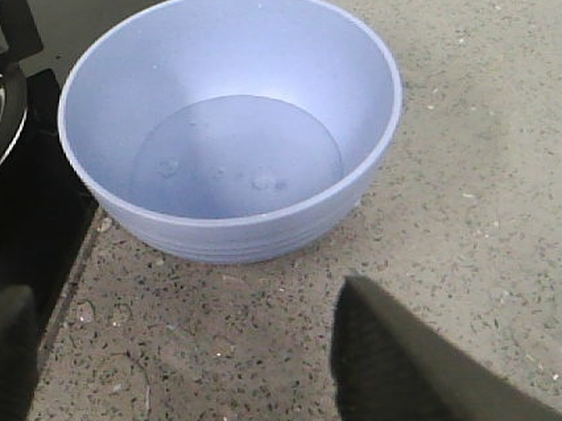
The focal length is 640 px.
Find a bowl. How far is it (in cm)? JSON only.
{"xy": [230, 116], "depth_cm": 34.7}
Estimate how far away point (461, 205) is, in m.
0.309
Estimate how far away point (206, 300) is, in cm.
29.4
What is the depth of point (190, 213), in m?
0.313
